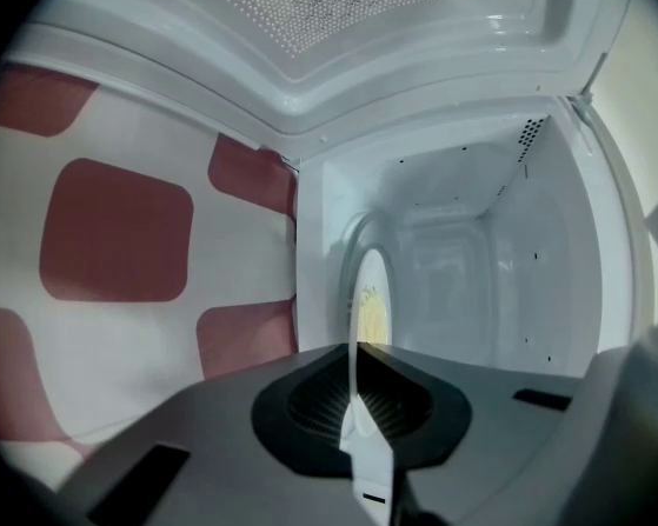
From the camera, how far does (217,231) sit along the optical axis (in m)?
0.106

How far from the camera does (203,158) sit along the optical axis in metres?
0.095

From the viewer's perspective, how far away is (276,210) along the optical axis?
145 millimetres

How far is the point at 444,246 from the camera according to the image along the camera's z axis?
0.287 m

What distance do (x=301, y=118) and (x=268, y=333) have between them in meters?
0.153

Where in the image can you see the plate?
(372,303)

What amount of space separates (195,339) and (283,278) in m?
0.077

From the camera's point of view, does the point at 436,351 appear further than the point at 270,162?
Yes

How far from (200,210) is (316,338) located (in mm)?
115

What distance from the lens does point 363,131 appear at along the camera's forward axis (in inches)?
3.97

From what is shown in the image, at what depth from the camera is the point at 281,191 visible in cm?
14.8

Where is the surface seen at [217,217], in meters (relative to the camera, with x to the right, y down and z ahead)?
(-0.074, -0.029, 0.106)

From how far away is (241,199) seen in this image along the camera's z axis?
0.393 ft

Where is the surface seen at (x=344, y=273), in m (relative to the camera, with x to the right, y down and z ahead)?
(0.012, 0.008, 0.138)

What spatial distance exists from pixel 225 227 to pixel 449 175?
21.3 cm

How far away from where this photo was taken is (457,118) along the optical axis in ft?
0.243

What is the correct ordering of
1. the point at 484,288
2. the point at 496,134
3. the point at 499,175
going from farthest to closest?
the point at 484,288
the point at 499,175
the point at 496,134

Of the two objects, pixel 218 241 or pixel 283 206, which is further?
pixel 283 206
